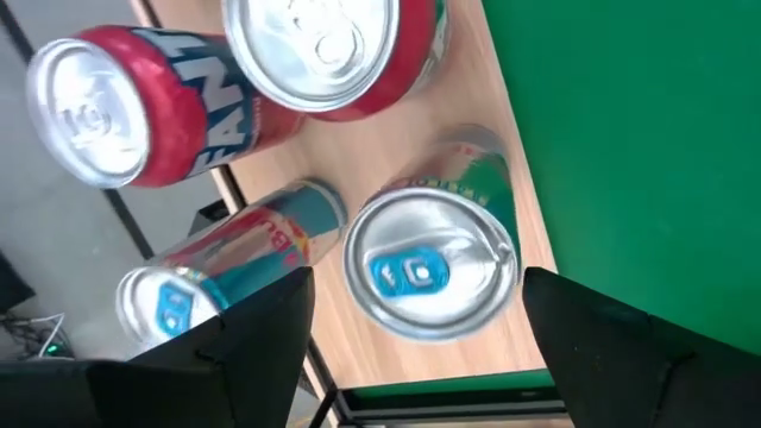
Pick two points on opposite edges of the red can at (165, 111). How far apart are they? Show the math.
True size ≈ 6.5 cm
Opposite edges: (165, 30), (165, 184)
Apparent size = 184 - 30 = 154 px
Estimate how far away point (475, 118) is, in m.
0.245
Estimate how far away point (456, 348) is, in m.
0.327
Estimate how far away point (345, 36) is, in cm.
11.3
